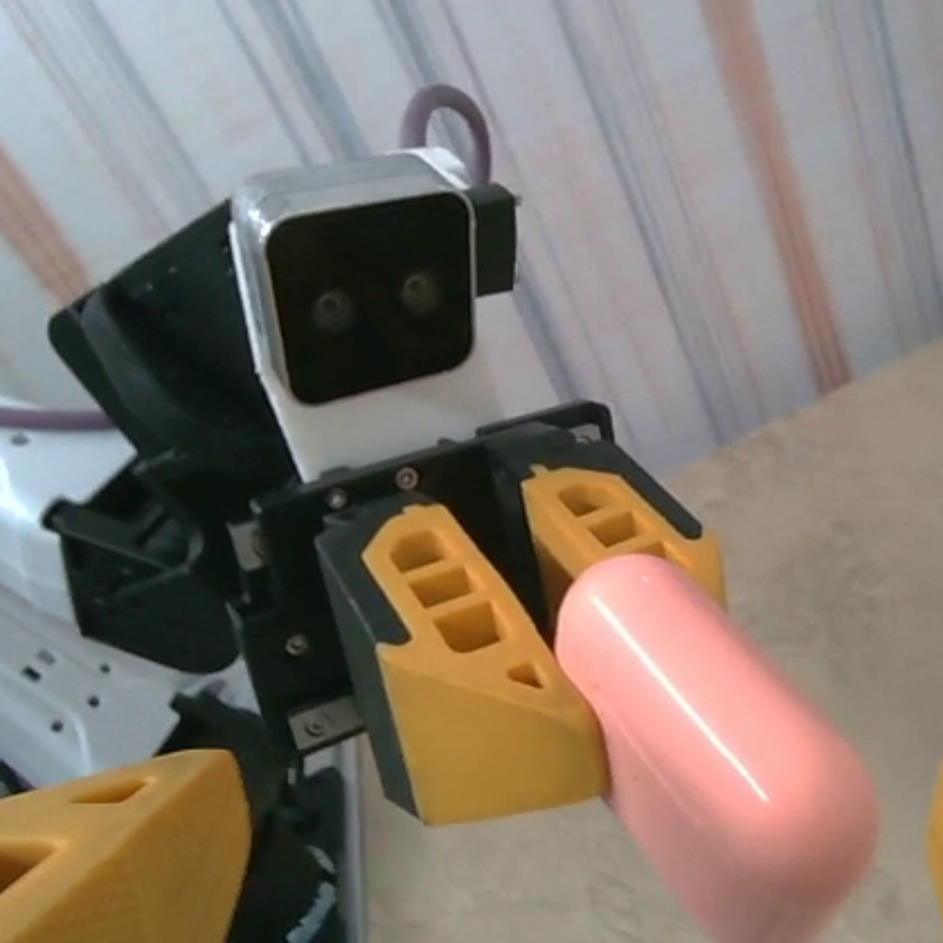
What's the real length of the pink charging case located at (743, 795), longest dimension?
1. 2.2 inches
2. 4.0 inches
1
What distance separates the pink charging case located at (743, 795) from the camera?
1. 1.7 inches
2. 2.8 inches
3. 4.5 inches
4. 7.2 inches
3
